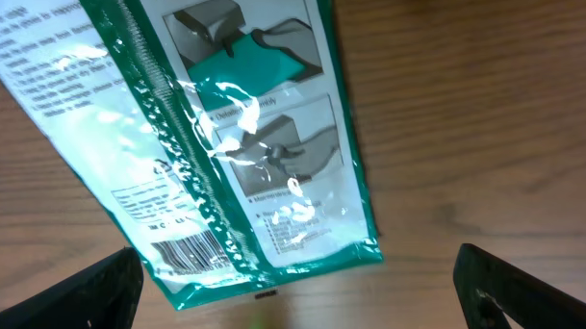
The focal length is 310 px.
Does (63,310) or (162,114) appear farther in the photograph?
(162,114)

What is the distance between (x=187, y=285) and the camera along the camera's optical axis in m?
0.196

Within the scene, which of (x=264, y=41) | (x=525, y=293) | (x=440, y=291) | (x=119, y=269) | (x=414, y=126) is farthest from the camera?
(x=440, y=291)

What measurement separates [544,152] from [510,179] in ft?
0.072

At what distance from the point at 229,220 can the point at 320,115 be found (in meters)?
0.076

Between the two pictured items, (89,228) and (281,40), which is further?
(89,228)

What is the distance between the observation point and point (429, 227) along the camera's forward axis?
19.8 centimetres

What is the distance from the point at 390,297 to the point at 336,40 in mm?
191

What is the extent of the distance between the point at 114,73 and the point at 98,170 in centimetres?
5.2

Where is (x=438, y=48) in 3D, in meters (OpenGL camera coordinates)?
(0.065, 0.052, -0.138)

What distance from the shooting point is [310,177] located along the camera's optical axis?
0.537 feet

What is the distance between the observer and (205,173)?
0.510 ft

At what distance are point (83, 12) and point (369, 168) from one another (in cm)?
14.6

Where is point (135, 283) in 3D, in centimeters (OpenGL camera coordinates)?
(-4.9, -3.7, -9.6)

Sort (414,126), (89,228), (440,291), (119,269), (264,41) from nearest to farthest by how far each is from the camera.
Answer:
1. (119,269)
2. (264,41)
3. (414,126)
4. (89,228)
5. (440,291)

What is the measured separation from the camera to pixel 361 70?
14.1 cm

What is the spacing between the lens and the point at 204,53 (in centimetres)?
12.7

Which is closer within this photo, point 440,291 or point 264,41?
point 264,41

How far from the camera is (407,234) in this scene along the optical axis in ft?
0.654

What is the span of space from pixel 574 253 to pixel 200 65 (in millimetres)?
277

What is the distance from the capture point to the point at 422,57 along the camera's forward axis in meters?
0.140

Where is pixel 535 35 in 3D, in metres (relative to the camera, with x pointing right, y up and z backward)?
(0.109, 0.058, -0.138)

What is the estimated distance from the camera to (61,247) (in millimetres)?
188
